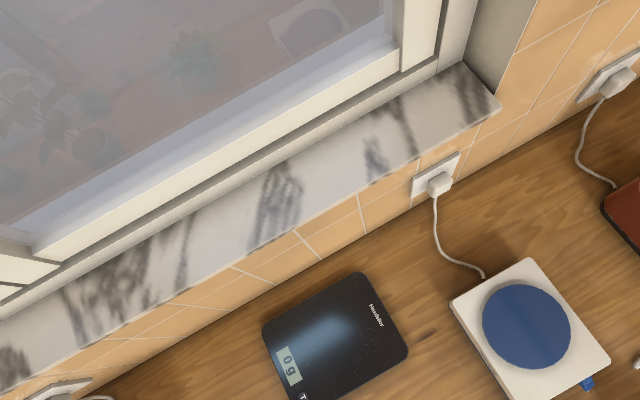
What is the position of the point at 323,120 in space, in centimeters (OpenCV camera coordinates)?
(0.4, -9.6, 45.0)

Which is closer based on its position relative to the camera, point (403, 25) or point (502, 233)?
point (403, 25)

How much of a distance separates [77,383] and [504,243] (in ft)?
2.477

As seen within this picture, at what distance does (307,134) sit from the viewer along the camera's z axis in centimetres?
45.0

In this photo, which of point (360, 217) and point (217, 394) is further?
point (217, 394)

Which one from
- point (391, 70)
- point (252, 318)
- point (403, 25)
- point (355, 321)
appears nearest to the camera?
point (403, 25)

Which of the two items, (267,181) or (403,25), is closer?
(403,25)

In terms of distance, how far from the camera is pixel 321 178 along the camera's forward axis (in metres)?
0.454

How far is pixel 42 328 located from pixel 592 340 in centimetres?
74.9

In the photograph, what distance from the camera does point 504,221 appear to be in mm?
686

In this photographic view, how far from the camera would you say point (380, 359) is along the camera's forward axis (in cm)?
63.0

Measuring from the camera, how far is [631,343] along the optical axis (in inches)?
23.31

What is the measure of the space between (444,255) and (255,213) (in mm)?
387

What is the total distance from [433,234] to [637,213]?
0.308 m

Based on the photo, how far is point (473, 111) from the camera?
1.472 ft

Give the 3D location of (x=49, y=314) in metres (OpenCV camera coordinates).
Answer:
(-0.331, 0.140, 0.457)

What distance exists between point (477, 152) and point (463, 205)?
0.121 meters

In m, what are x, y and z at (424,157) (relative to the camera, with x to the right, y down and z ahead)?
(0.146, -0.059, 0.521)

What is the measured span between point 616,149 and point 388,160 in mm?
531

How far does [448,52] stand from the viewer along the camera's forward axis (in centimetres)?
44.9

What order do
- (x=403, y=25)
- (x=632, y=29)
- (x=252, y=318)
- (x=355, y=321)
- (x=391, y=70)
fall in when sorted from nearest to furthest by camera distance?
(x=403, y=25) → (x=391, y=70) → (x=632, y=29) → (x=355, y=321) → (x=252, y=318)

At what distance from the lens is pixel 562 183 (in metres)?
0.690

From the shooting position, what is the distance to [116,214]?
41.7 centimetres
